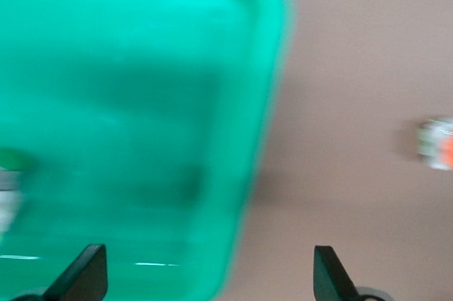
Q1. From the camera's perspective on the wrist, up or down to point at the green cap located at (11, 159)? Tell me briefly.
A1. Nudge it up.

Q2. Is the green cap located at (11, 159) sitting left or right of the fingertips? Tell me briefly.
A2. I'd say left.

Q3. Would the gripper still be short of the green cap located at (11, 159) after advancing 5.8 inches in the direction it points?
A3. No

